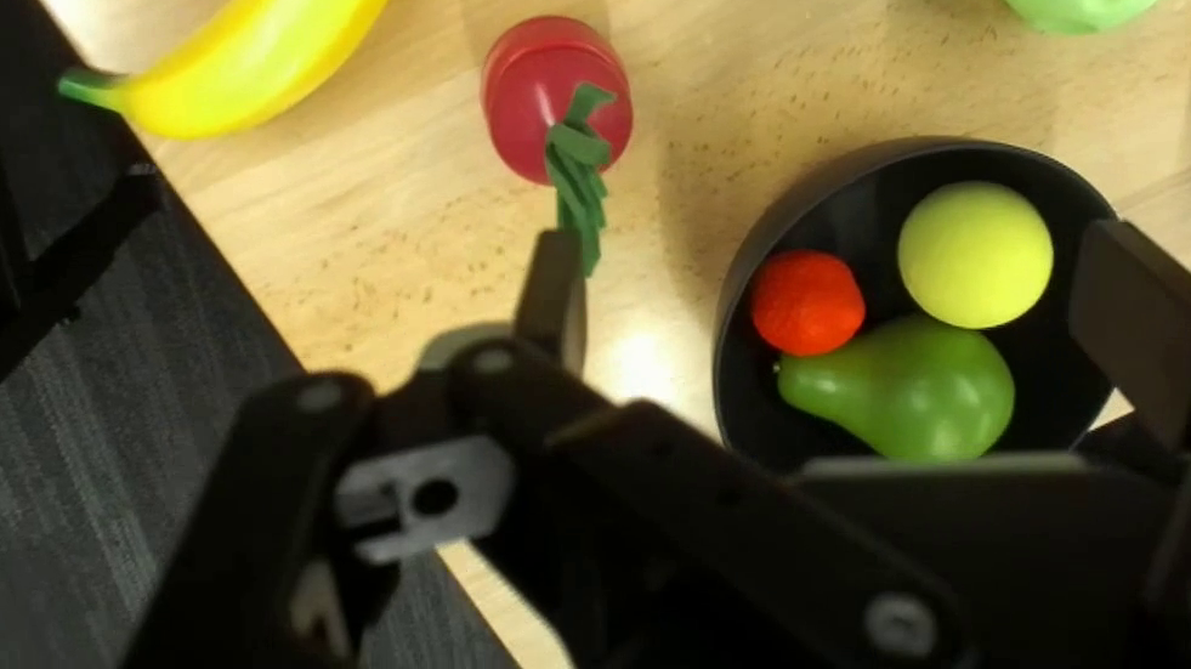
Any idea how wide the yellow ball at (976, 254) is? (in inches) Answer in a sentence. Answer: Measured across, the yellow ball at (976, 254) comes to 2.3 inches.
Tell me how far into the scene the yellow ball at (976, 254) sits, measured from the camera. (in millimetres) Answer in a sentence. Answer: The range from the camera to the yellow ball at (976, 254) is 341 millimetres.
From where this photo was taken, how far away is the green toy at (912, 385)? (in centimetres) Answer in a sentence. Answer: The green toy at (912, 385) is at a depth of 35.0 centimetres.
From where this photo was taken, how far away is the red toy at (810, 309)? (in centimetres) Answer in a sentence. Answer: The red toy at (810, 309) lies at roughly 34.0 centimetres from the camera.
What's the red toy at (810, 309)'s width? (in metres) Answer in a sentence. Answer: For the red toy at (810, 309), the width is 0.042 metres.
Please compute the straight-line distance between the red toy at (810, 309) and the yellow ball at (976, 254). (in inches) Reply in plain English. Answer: Straight-line distance, the red toy at (810, 309) to the yellow ball at (976, 254): 2.6 inches.
